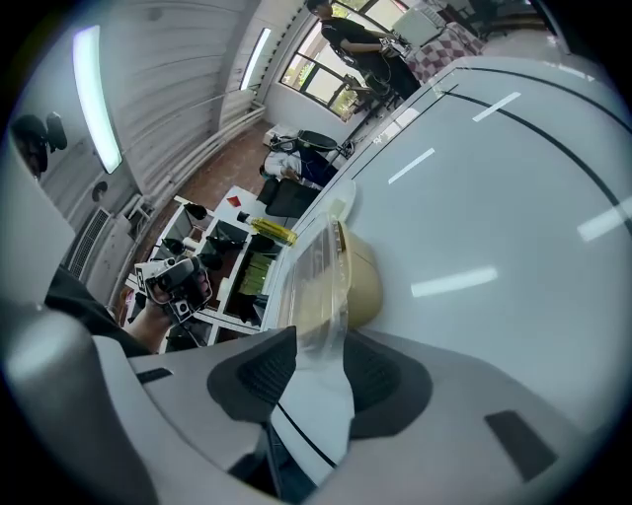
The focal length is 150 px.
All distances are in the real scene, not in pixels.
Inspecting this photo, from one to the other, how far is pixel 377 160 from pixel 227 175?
312.3 cm

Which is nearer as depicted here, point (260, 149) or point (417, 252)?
point (417, 252)

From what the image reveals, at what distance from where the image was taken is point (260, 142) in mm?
3092

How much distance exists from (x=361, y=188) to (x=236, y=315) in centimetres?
200.5

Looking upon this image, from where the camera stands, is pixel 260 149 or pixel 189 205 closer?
pixel 189 205

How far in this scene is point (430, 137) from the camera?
0.469ft

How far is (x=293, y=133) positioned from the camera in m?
3.424

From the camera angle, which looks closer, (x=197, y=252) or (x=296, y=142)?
(x=197, y=252)

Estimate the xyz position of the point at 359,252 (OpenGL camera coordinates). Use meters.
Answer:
(0.041, 0.000, -0.143)

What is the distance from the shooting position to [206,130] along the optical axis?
2131mm

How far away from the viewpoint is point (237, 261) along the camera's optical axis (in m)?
1.499

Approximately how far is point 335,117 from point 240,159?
2855 mm

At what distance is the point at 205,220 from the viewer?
193.7 centimetres

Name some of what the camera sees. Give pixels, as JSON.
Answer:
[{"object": "clear tray", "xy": [318, 259]}]

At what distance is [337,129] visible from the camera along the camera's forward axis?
11.772ft

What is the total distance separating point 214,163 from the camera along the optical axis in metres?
2.344

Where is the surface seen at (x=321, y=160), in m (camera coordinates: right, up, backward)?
(0.042, 1.081, -1.584)

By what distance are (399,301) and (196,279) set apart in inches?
12.90
